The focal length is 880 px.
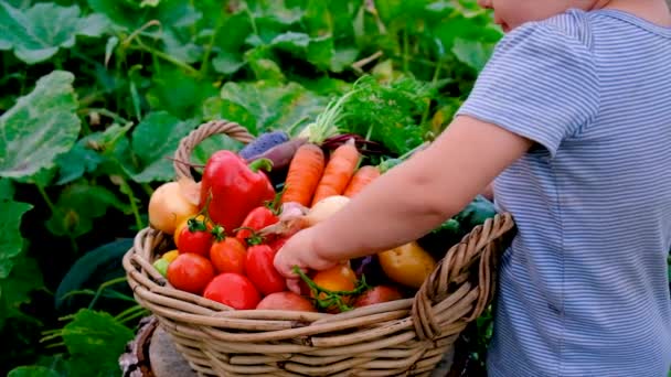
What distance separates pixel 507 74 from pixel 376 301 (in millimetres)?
403

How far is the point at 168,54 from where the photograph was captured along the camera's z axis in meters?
2.77

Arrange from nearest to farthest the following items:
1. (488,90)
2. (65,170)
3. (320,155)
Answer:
(488,90), (320,155), (65,170)

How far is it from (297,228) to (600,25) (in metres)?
0.55

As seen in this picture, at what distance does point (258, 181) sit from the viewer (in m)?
1.48

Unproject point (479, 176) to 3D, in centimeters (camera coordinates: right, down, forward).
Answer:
(18, -1, 111)

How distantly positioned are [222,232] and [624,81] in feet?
2.10

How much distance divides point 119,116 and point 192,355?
149 centimetres

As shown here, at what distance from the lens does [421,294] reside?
121 centimetres

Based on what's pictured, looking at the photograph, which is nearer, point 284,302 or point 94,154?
point 284,302

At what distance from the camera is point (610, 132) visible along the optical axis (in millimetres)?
1154

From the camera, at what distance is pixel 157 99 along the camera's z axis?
8.35ft

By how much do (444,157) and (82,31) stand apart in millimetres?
1675

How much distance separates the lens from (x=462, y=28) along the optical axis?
8.77ft

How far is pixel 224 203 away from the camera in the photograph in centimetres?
146

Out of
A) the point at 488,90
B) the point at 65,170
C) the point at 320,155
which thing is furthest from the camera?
the point at 65,170

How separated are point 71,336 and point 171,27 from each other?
1207 mm

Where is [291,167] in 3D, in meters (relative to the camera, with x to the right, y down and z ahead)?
(-0.08, -0.04, 1.67)

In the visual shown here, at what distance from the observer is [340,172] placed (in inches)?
64.1

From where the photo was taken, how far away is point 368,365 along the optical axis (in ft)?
4.12

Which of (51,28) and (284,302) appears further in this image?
(51,28)

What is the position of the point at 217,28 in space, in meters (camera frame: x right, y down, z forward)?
(-0.37, -0.51, 2.79)
